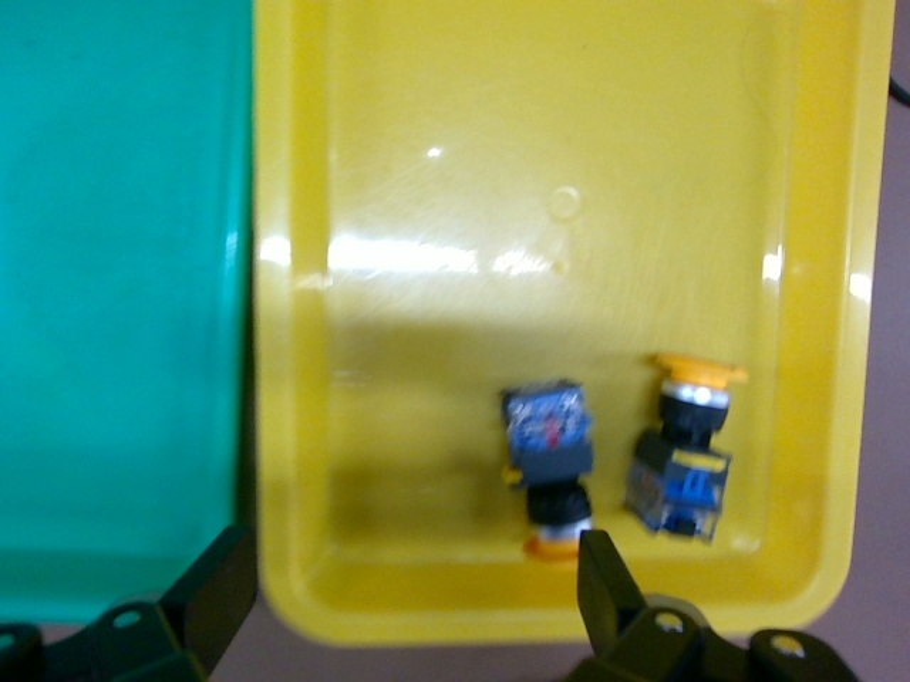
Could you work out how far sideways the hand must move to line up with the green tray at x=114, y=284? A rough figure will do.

Around 14 cm to the left.

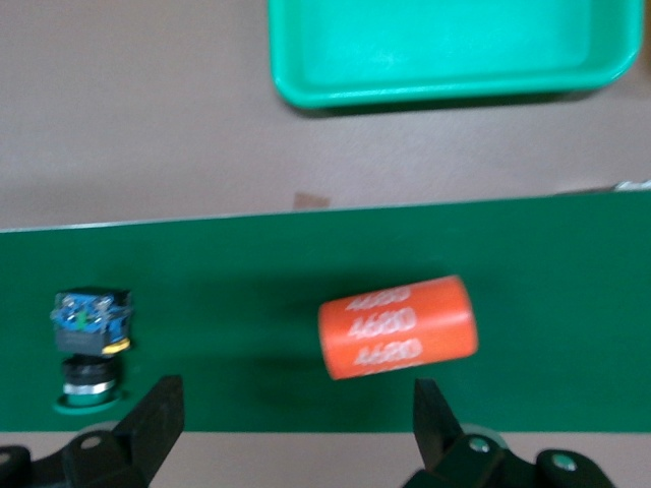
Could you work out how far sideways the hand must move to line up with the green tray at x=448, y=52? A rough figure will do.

Around 10 cm to the right.

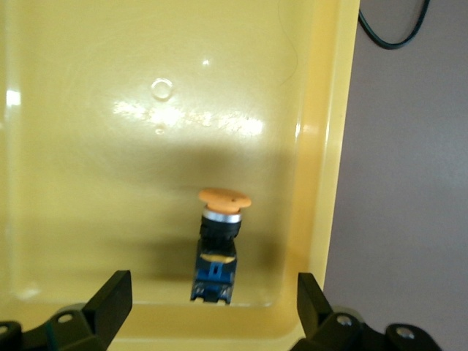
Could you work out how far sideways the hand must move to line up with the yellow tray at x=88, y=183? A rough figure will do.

Around 10 cm to the left.

